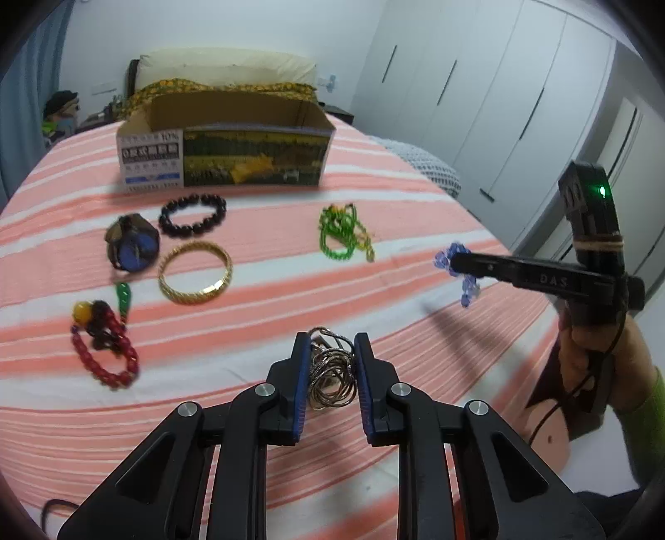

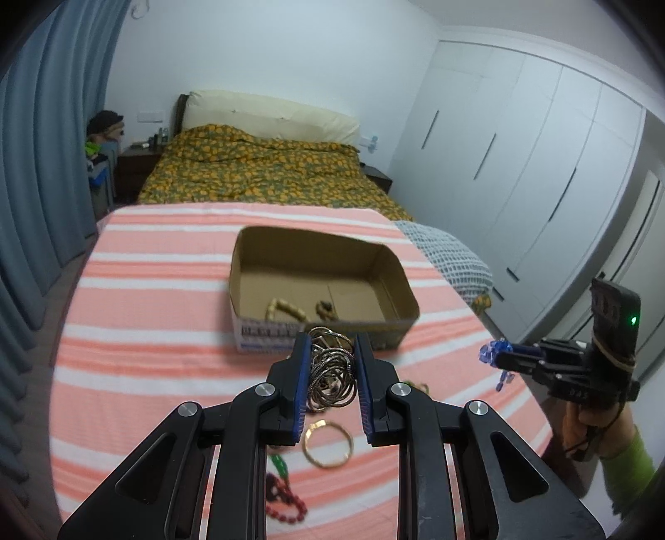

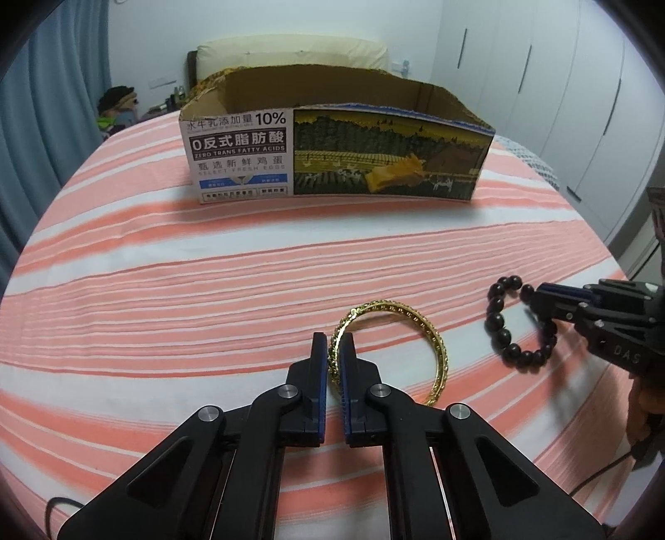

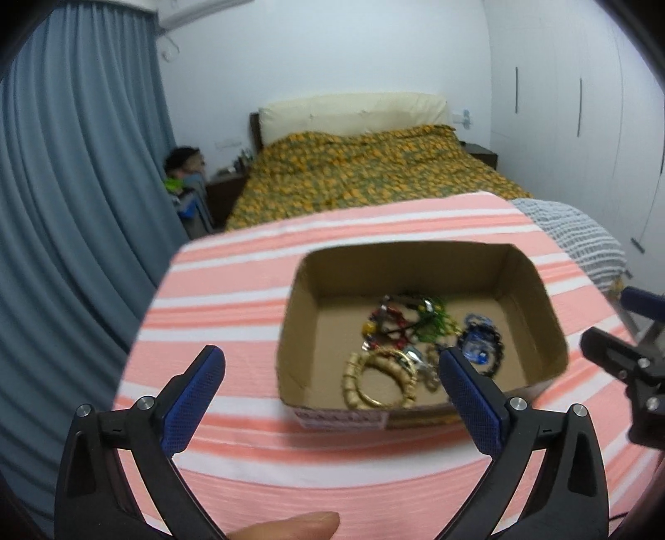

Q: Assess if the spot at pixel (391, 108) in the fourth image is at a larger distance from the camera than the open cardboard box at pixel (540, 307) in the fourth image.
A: Yes.
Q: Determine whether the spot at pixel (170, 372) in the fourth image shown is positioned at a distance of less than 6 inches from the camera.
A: No.
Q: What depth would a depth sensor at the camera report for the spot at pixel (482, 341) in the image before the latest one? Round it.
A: About 6 inches.
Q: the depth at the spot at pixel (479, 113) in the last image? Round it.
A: It's about 76 inches away.
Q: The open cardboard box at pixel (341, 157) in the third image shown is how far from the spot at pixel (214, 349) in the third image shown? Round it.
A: Estimated: 7 inches.
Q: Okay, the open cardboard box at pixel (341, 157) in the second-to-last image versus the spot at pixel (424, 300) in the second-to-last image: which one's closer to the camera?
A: The spot at pixel (424, 300) in the second-to-last image sits closer.
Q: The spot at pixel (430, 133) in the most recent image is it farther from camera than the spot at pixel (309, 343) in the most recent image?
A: Yes.
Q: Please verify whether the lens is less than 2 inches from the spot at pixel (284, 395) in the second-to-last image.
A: No.
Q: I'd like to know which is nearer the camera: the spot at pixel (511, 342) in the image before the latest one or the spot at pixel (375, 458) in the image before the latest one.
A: The spot at pixel (375, 458) in the image before the latest one is in front.
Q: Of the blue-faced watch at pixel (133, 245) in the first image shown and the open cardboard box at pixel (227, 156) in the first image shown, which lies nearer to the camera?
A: The blue-faced watch is closer to the camera.
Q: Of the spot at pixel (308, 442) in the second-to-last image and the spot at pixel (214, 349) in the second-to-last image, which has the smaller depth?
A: the spot at pixel (308, 442) in the second-to-last image
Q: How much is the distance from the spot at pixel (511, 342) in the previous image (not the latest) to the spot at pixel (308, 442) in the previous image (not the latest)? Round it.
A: Around 6 inches, point to point.
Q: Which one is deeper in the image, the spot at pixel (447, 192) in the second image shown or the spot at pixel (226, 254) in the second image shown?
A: The spot at pixel (447, 192) in the second image shown, by depth.
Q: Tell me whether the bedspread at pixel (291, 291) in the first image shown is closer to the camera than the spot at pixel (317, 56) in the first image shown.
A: Yes.
